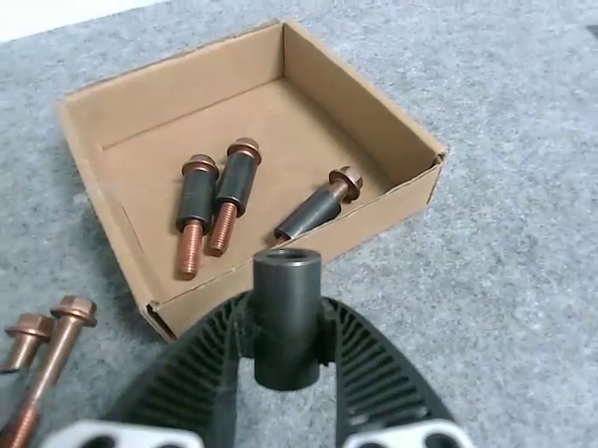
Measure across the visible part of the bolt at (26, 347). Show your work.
Real size ≈ 2.2 cm
Opposite edges: (23, 367), (31, 314)
Size in the image = √((31 − 23)² + (367 − 314)²) = 54 px
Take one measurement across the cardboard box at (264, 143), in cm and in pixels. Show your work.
Real size ≈ 15.3 cm
Opposite edges: (103, 226), (374, 87)
Size in the image = √((374 − 103)² + (226 − 87)²) = 305 px
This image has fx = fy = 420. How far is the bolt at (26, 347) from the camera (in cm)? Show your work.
Depth = focal length × real size ÷ size in the image = 420 × 2.2 ÷ 54 = 17.1 cm
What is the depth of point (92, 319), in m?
0.189
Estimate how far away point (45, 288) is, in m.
0.208
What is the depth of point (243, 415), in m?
0.170
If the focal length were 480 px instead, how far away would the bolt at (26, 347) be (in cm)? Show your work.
Depth = focal length × real size ÷ size in the image = 480 × 2.2 ÷ 54 = 19.6 cm
